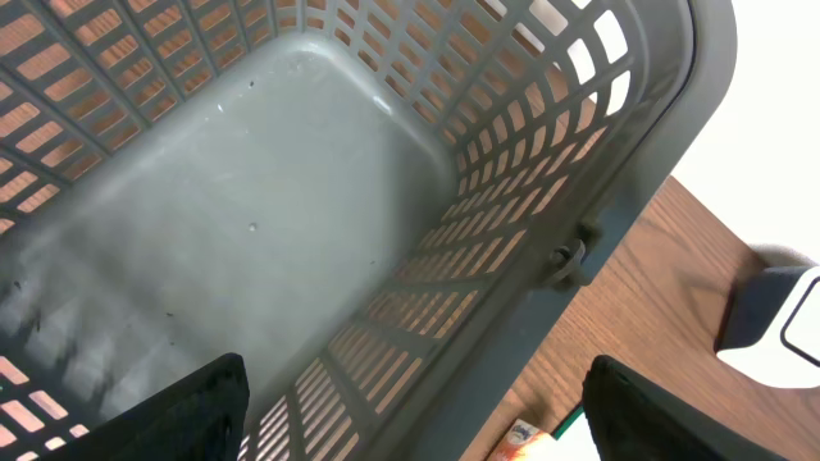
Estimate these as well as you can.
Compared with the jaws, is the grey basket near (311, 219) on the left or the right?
left
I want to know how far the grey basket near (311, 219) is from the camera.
37.4 centimeters
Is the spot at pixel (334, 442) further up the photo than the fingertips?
no
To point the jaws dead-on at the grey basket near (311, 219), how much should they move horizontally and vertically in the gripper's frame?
left: 9.0 centimeters, then down: 8.3 centimeters
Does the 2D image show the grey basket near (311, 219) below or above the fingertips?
above
